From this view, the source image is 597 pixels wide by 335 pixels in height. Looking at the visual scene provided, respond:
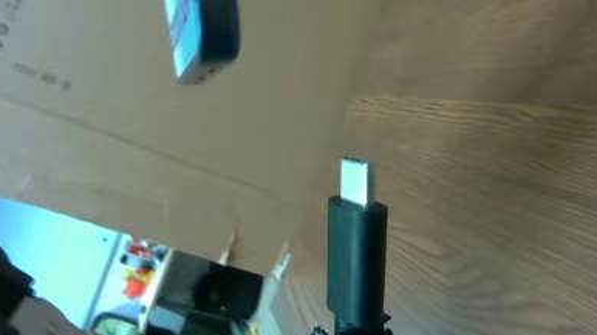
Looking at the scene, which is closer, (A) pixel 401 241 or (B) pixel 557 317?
(B) pixel 557 317

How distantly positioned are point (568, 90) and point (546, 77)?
0.118ft

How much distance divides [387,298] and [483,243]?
163mm

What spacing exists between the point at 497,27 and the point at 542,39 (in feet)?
0.301

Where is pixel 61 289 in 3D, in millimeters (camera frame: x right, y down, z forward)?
(-1625, 850, 3688)

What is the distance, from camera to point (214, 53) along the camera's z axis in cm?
9.0

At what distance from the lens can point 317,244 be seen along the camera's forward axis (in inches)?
32.81

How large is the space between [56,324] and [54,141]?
572 millimetres

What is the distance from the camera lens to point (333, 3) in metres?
0.915

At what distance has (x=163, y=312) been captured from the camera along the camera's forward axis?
3621mm

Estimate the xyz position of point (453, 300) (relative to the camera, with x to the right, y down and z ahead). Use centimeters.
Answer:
(14.8, 12.6, 46.0)

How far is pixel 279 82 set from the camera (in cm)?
90.9

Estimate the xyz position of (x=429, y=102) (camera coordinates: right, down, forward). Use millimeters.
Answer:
(172, -85, 645)

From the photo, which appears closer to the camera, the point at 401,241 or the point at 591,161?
the point at 591,161

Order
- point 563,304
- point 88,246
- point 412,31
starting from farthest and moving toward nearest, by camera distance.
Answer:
point 88,246, point 412,31, point 563,304

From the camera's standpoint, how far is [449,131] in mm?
573

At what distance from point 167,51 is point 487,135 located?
560 millimetres

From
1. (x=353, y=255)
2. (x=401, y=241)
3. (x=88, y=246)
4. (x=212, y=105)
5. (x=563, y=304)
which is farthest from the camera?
(x=88, y=246)

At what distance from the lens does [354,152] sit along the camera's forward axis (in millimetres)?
824

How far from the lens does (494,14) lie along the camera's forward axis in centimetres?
57.1

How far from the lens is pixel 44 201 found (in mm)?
835

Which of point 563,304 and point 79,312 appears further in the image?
point 79,312

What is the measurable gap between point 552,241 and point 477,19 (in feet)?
1.101
